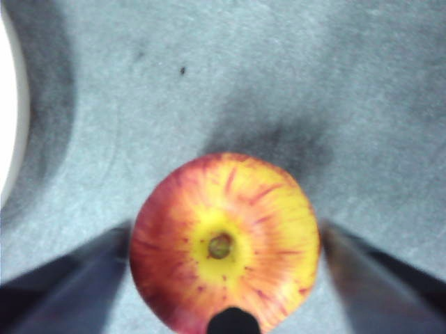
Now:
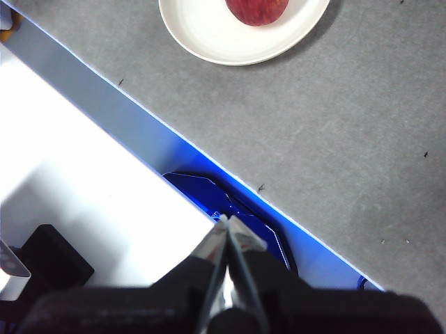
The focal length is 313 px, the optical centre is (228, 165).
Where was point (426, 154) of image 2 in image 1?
out of view
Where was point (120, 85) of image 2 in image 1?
out of view
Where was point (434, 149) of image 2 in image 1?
out of view
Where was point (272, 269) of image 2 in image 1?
on the gripper
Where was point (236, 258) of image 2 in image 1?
on the gripper
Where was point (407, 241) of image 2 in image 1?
out of view
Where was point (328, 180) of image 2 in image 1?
out of view
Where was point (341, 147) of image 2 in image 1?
out of view
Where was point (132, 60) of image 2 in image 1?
out of view
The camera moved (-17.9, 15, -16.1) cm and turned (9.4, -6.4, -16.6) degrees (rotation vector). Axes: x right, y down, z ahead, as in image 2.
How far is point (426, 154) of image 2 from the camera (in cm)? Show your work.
Same point in image 1: out of view, so can't triangulate
Estimated depth ≈ 30.6 cm
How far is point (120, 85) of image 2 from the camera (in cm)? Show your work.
Same point in image 1: out of view, so can't triangulate
Estimated depth ≈ 39.2 cm
